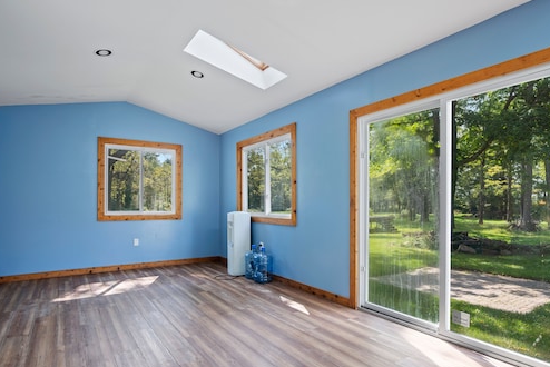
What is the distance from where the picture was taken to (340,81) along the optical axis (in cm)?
377

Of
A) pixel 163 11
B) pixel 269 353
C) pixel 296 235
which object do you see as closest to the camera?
pixel 269 353

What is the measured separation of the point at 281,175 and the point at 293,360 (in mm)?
2921

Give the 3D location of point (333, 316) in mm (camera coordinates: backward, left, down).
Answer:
(-3249, -573, 1314)

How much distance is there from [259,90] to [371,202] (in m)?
2.03

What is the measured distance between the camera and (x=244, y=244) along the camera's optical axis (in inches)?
205

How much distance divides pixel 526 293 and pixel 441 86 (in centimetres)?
168

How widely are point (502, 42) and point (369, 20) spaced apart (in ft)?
3.12

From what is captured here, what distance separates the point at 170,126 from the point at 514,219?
5.14m

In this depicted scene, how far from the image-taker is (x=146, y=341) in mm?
2640

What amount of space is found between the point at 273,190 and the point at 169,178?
6.61ft

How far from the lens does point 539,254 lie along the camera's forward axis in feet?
7.47

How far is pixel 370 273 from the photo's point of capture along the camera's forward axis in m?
3.45

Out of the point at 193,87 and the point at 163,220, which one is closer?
the point at 193,87

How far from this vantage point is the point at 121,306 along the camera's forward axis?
3.54m

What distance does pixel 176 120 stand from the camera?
598cm

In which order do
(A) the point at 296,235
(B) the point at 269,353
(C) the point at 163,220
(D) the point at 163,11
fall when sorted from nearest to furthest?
(B) the point at 269,353, (D) the point at 163,11, (A) the point at 296,235, (C) the point at 163,220

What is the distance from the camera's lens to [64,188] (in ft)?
16.4

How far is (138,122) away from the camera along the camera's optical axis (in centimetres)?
562

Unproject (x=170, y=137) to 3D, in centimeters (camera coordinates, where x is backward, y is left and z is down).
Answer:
(-589, 183, -80)

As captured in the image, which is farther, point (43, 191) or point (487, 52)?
point (43, 191)

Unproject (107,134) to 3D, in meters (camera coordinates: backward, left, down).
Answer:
(-5.34, 2.67, -0.78)

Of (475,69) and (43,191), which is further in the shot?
(43,191)
